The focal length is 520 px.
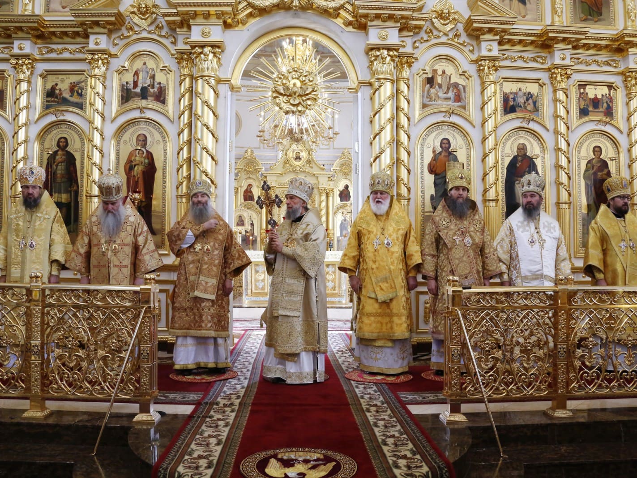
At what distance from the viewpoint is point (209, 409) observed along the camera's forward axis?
4.21 m

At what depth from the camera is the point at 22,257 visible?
5.44 meters

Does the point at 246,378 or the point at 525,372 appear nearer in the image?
the point at 525,372

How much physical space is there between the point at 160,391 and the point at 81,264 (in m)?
1.61

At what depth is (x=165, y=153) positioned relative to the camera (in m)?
7.07

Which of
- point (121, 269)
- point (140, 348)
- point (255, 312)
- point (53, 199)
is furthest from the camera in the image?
point (255, 312)

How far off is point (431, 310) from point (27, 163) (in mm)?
5684

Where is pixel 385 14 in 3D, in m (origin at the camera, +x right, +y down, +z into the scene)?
(0.89, -2.97, 6.89)

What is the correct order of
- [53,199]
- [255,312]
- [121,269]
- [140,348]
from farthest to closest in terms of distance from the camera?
1. [255,312]
2. [53,199]
3. [121,269]
4. [140,348]

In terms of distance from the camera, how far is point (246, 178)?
47.3 feet

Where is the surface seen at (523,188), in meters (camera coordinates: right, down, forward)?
(2.17, -0.53, 5.56)

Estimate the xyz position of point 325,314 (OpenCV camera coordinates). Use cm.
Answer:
(7, 77, 534)

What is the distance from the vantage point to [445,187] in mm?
7132

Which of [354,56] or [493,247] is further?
[354,56]

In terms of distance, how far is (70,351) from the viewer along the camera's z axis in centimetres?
396

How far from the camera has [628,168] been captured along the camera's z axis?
757cm

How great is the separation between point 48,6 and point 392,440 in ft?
24.0

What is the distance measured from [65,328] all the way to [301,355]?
219cm

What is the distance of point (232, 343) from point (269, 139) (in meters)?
7.40

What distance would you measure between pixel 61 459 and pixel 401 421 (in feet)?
8.10

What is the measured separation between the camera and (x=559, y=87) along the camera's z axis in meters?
7.40

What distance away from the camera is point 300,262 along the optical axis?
517 cm

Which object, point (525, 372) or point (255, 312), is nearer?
point (525, 372)
